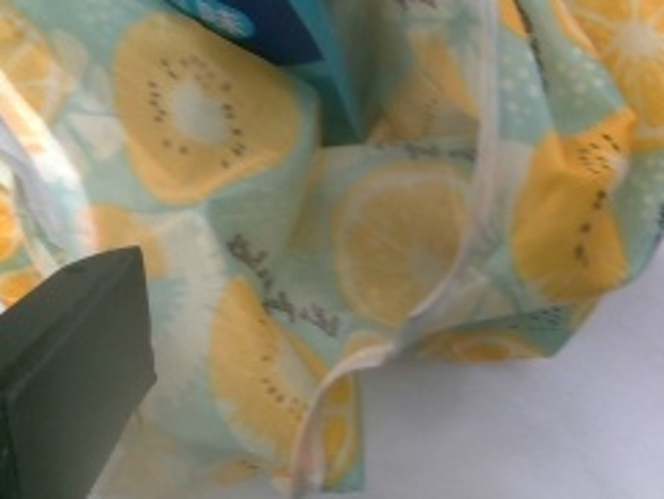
Operator: I'd like the distance from the camera to the point at column 254, row 199. Tell me briefly.
Robot: Roughly 14.3 centimetres from the viewpoint.
Operator: I'd like the distance from the camera to the point at column 635, row 492. Tell me briefly.
Robot: Roughly 19.5 centimetres from the viewpoint.
Operator: I'd like the distance from the camera to the point at column 78, row 164. Tell me briefly.
Robot: Roughly 15.1 centimetres from the viewpoint.
